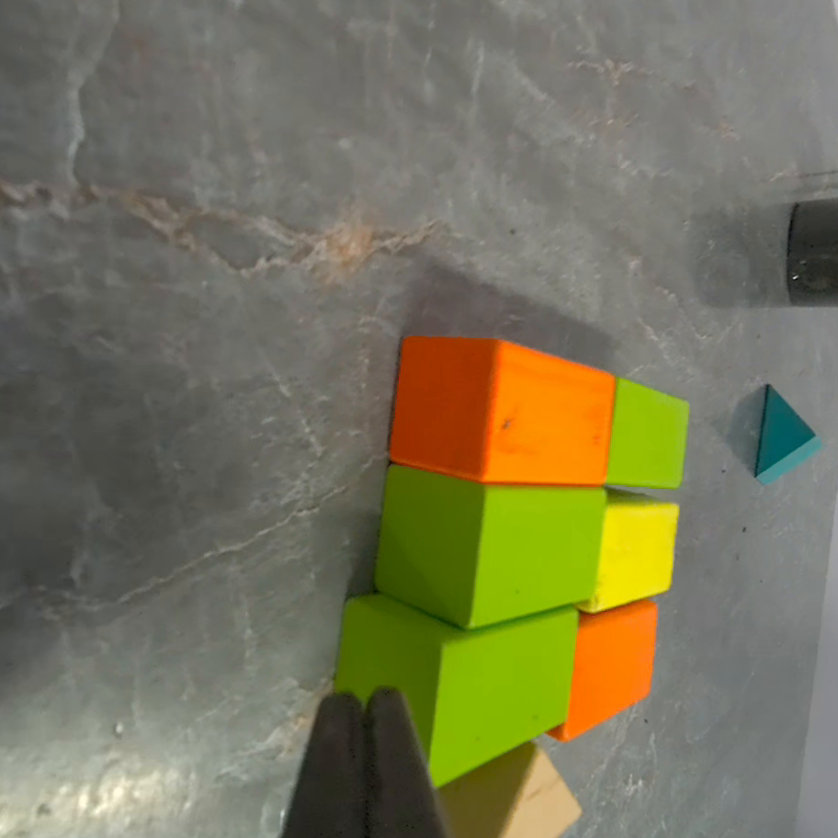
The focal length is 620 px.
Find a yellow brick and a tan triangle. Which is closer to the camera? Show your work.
Yellow brick: at (639, 535), depth: about 19.1 cm
Tan triangle: at (511, 807), depth: about 14.9 cm
Compare the depths: 14.9 < 19.1
Closer: tan triangle
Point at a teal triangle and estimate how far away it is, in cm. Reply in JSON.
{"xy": [787, 439], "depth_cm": 38.5}
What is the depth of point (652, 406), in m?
0.192
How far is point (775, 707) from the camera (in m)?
0.472
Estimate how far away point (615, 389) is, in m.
0.175
